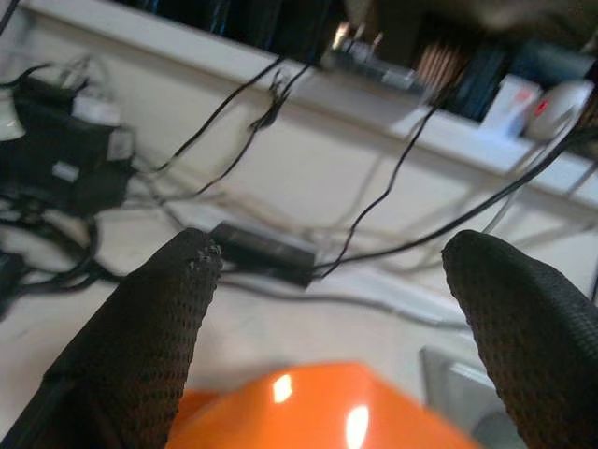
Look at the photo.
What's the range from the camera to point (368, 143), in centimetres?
45.1 cm
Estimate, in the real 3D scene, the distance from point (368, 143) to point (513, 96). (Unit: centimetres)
17.1 cm
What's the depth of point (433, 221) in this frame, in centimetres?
45.1 cm
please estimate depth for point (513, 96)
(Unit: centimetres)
42.8 cm
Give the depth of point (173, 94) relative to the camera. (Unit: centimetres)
49.2 cm
